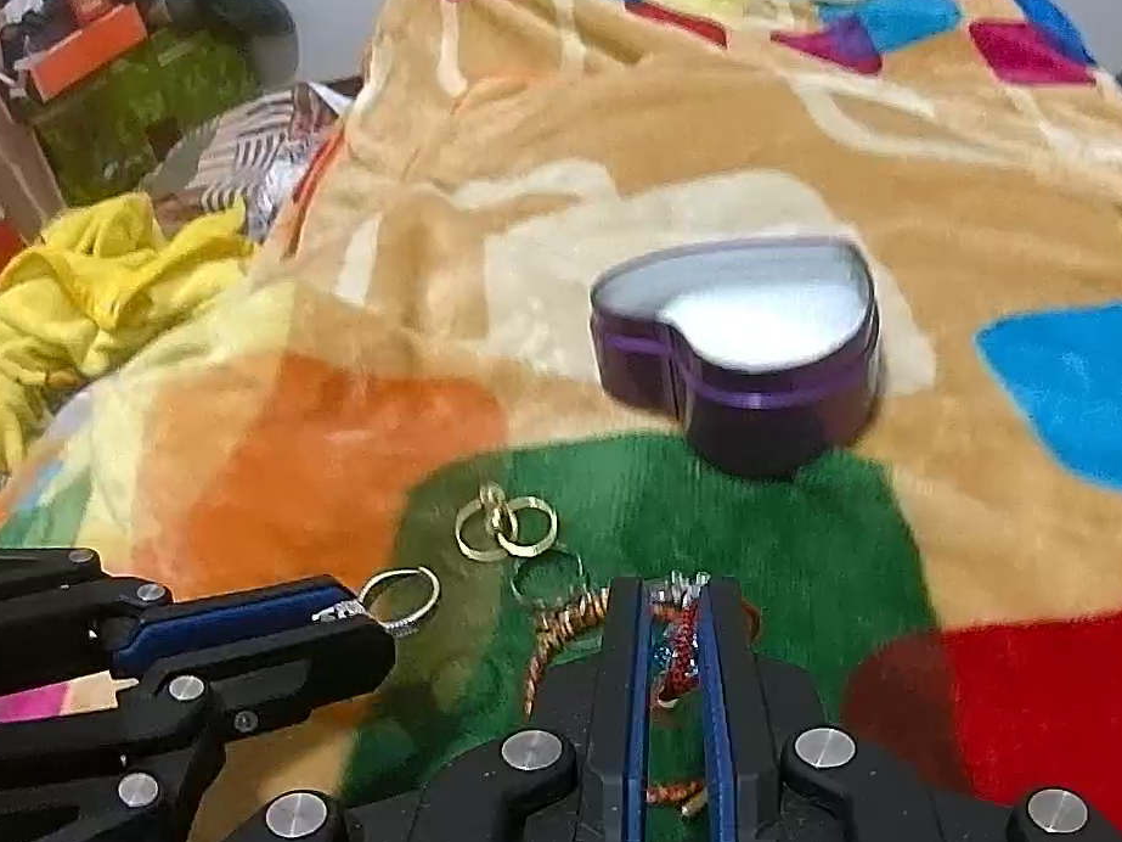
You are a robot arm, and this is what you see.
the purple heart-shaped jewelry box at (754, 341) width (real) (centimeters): 9.4
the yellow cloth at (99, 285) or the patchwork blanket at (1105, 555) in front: patchwork blanket
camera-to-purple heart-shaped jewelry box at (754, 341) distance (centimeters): 22.2
